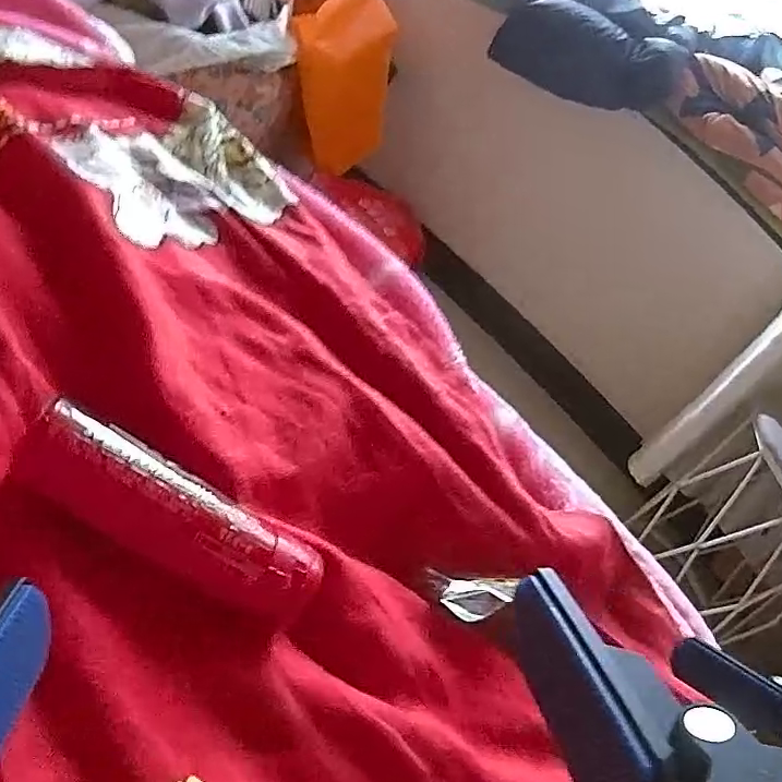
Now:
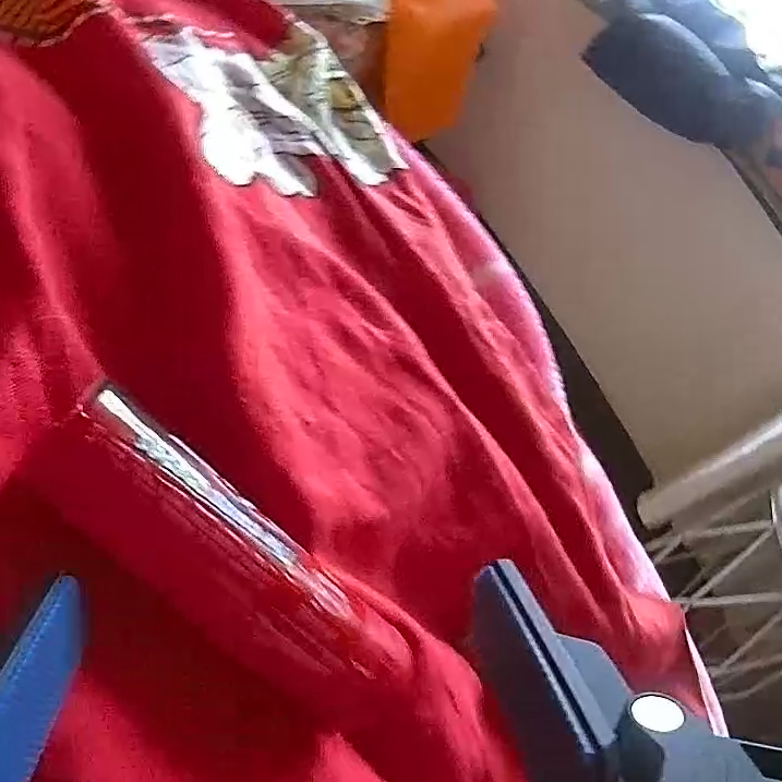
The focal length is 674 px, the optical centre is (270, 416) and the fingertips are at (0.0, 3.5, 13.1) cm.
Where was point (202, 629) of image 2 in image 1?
[158, 560]
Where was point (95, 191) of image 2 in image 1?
[37, 272]
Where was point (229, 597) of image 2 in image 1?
[174, 535]
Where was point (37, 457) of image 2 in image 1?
[21, 456]
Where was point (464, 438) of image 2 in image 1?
[361, 406]
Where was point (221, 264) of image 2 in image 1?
[140, 309]
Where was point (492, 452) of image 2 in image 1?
[389, 413]
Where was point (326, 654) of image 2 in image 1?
[249, 564]
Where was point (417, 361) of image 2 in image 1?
[315, 355]
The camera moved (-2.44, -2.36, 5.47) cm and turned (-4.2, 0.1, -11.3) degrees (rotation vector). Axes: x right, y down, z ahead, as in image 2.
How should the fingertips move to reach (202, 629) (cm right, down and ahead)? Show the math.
Match in image 1: (158, 560)
Lens distortion: small
Corrected for the turn = (158, 560) rotated by (4.2, -0.1, 11.3) degrees = (137, 485)
Parallax in y = 485 - 629 = -144 px
Pixels from centre = 485 - 416 = 69 px
Depth = (focal length * move down - pixels from centre * move ahead) / parallax = (674 * (-2.36) - 69 * 5.47) / (-144) = (-1590.64 - 377.43) / (-144) = -1968.07 / (-144) = 13.7 cm
Right of the camera ~ -1.4 cm
Down from the camera ~ 4.5 cm
From the fingertips = (right, down, depth) - fingertips = (-1.4, 4.5, 13.7) - (0.0, 3.5, 13.1) = (-1.4, 1.0, 0.6) cm
Between the fingers? maybe
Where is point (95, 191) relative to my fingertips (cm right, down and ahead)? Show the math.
Match in image 1: (37, 272)
Lens distortion: too large to triangulate
Depth by eye ~ 18.4 cm
Right of the camera ~ -5.1 cm
Down from the camera ~ -6.6 cm
From the fingertips = (right, down, depth) - fingertips = (-5.1, -6.6, 18.4) - (0.0, 3.5, 13.1) = (-5.1, -10.1, 5.3) cm
Between the fingers? no
